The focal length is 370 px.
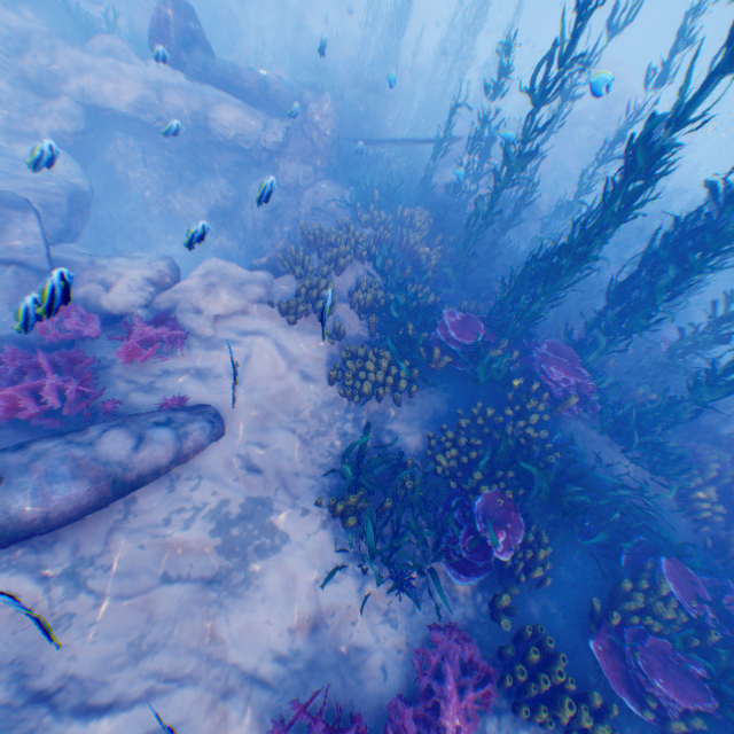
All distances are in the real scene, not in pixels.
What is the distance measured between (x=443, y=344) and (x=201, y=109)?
13.8 m

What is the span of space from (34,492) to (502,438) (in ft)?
23.2

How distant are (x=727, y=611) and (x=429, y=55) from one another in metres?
39.5

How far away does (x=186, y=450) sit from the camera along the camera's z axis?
6.23 m

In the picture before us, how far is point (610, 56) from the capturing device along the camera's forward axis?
28.0m

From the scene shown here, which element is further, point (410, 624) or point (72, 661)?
point (410, 624)

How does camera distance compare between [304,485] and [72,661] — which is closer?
[72,661]

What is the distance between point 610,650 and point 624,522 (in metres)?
2.49

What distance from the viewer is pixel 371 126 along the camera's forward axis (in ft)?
57.3

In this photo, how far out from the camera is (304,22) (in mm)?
27516

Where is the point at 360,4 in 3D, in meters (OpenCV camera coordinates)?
(-0.57, -32.58, 32.94)

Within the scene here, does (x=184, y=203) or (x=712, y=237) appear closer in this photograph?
(x=712, y=237)

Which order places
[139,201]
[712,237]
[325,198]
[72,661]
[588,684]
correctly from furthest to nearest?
[139,201] → [325,198] → [712,237] → [588,684] → [72,661]

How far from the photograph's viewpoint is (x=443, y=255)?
11.4 metres

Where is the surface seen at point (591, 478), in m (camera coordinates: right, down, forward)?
(4.35, 2.17, 7.12)

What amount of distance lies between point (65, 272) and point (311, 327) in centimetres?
515

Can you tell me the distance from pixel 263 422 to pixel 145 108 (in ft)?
45.4

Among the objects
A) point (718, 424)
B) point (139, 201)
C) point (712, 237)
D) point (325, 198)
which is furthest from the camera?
point (139, 201)

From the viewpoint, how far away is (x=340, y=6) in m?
36.0

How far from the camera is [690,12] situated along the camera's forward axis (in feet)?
30.2

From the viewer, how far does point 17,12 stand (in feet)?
45.0

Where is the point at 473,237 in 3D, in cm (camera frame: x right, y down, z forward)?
(269, -327, 931)

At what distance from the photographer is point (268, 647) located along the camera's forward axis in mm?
5055
